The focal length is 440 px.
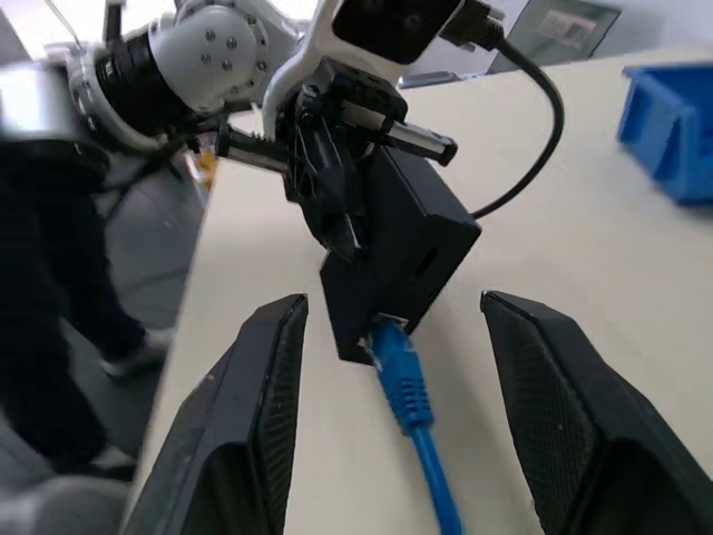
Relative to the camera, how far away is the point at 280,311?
3.46 inches

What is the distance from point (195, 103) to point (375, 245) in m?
0.167

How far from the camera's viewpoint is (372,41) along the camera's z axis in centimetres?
16.6

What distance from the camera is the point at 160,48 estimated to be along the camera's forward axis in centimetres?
22.4

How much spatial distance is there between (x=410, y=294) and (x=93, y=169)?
0.757ft

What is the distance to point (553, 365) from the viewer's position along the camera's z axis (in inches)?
2.70

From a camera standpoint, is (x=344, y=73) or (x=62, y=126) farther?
(x=62, y=126)

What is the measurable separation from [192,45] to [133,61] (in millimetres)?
38

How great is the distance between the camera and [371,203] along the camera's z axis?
0.454 feet

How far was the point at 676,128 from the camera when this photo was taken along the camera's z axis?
35.2 cm

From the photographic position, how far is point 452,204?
0.409 feet

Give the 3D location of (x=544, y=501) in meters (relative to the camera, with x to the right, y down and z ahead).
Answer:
(0.032, 0.038, 0.071)

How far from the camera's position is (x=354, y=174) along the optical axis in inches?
5.60

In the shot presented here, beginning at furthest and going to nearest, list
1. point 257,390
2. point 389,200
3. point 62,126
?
point 62,126, point 389,200, point 257,390

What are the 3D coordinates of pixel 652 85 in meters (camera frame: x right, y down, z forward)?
(0.264, -0.159, 0.379)

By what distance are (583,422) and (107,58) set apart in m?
0.279

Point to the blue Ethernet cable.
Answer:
[411,414]

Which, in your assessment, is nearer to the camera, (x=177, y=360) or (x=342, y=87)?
(x=342, y=87)
